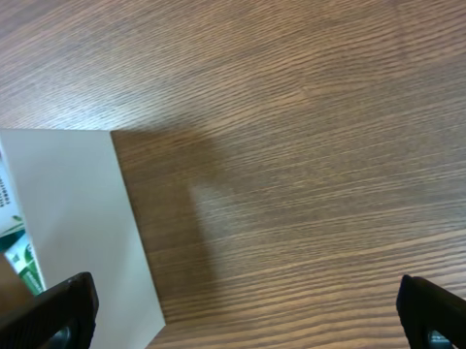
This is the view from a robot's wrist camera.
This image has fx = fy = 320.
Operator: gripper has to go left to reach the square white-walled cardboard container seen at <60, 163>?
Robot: yep
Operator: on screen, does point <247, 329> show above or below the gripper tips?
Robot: below
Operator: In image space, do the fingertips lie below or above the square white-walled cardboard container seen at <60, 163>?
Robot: below
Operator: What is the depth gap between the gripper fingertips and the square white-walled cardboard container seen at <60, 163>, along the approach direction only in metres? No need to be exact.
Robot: approximately 0.13 metres
